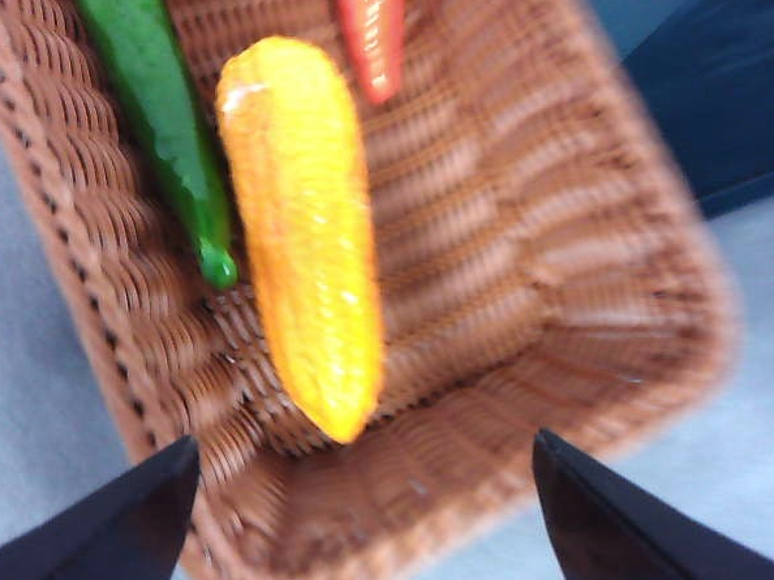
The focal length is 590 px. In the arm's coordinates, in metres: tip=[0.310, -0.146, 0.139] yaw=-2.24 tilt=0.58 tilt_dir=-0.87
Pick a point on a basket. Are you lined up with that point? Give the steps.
Basket: at (554, 287)
Spot straight below the gripper: (343, 443)
Gap right in the picture ≈ 0.090 m
Gap up in the picture ≈ 0.061 m
Picture right, in the arm's axes = (cos(yaw), sin(yaw)) = (cos(-2.24), sin(-2.24)) = (-0.620, -0.784)
Picture up, in the arm's axes = (-sin(yaw), cos(yaw)) = (0.784, -0.620)
Move = gap right × picture right + gap up × picture up = 0.090 × (-0.620, -0.784) + 0.061 × (0.784, -0.620) = (-0.008, -0.108) m
New position = tip + move = (0.310, -0.146) + (-0.008, -0.108) = (0.302, -0.254) m
Distance to move = √((-0.008)² + (-0.108)²) = 0.108 m
Lined up (within 0.02 m)? 0.108 ≥ 0.02, so no
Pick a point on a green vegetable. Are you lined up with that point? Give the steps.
Green vegetable: at (128, 25)
Spot straight below the gripper: (343, 443)
Gap right in the picture ≈ -0.077 m
Gap up in the picture ≈ 0.148 m
Picture right, in the arm's axes = (cos(yaw), sin(yaw)) = (cos(-2.24), sin(-2.24)) = (-0.620, -0.784)
Picture up, in the arm's axes = (-sin(yaw), cos(yaw)) = (0.784, -0.620)
Move = gap right × picture right + gap up × picture up = -0.077 × (-0.620, -0.784) + 0.148 × (0.784, -0.620) = (0.164, -0.031) m
New position = tip + move = (0.310, -0.146) + (0.164, -0.031) = (0.474, -0.177) m
Distance to move = √(0.164² + (-0.031)²) = 0.167 m
Lined up (within 0.02 m)? 0.167 ≥ 0.02, so no
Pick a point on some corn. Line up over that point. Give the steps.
Corn: at (289, 133)
Spot straight below the gripper: (343, 443)
Gap right in the picture ≈ -0.019 m
Gap up in the picture ≈ 0.100 m
Picture right, in the arm's axes = (cos(yaw), sin(yaw)) = (cos(-2.24), sin(-2.24)) = (-0.620, -0.784)
Picture up, in the arm's axes = (-sin(yaw), cos(yaw)) = (0.784, -0.620)
Move = gap right × picture right + gap up × picture up = -0.019 × (-0.620, -0.784) + 0.100 × (0.784, -0.620) = (0.090, -0.047) m
New position = tip + move = (0.310, -0.146) + (0.090, -0.047) = (0.400, -0.193) m
Distance to move = √(0.090² + (-0.047)²) = 0.102 m
Lined up to begin with (within 0.02 m)? 0.102 ≥ 0.02, so no
